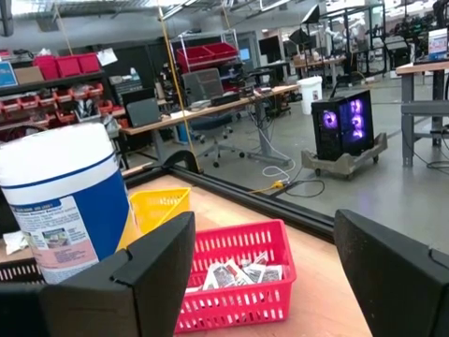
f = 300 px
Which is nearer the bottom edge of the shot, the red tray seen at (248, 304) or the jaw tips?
the red tray seen at (248, 304)

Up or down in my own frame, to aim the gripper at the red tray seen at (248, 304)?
down

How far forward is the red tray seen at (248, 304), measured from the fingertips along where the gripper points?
14.0 centimetres

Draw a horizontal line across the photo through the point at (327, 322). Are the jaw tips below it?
no

